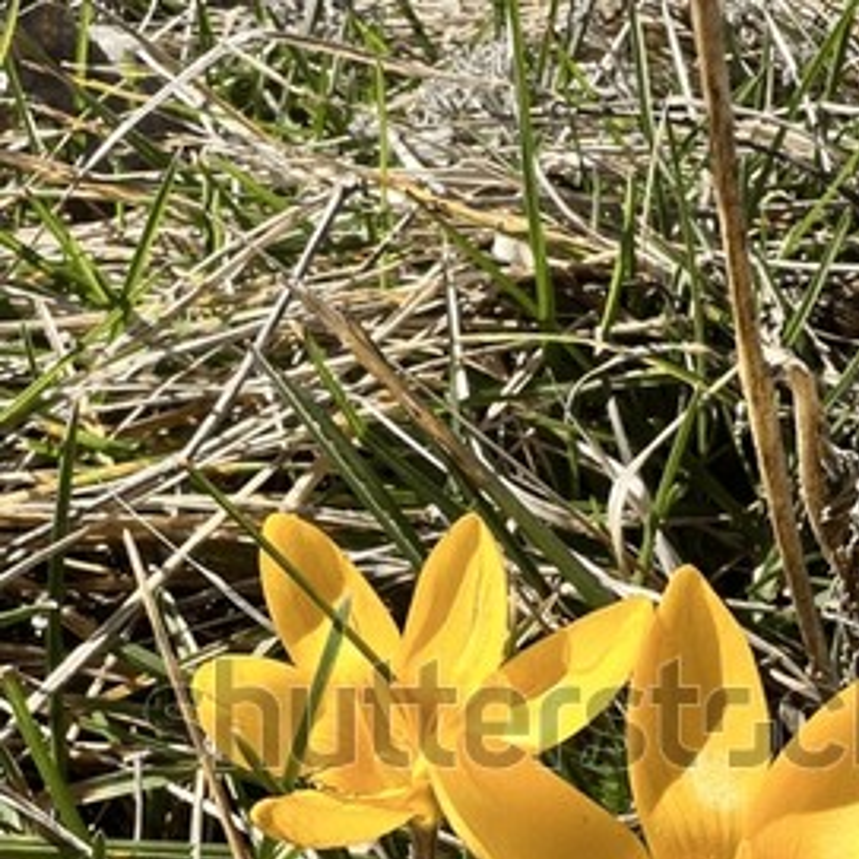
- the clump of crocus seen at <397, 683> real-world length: 45 mm.
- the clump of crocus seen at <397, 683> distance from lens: 299 mm.
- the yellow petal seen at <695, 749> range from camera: 277 mm.
